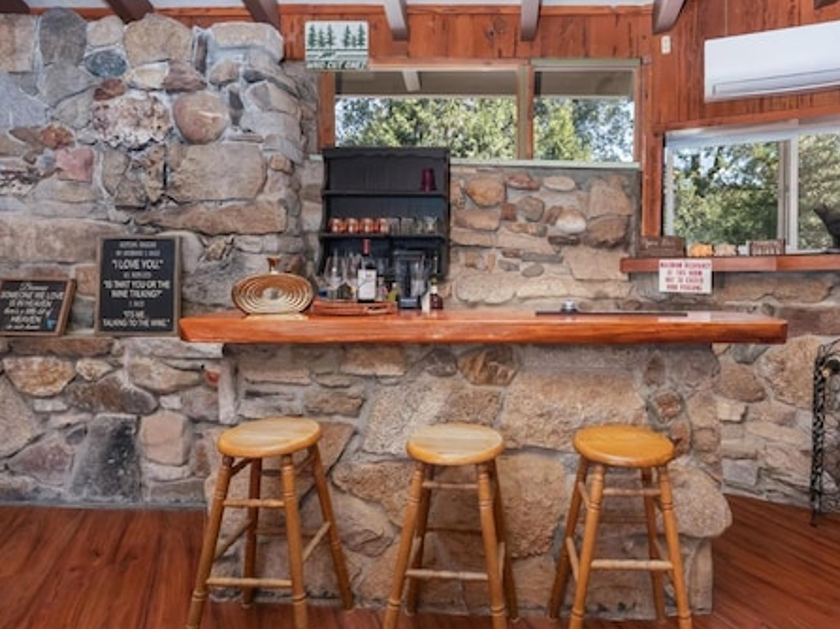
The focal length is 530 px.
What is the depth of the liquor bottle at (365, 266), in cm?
208.7
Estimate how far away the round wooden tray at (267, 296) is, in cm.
190.7
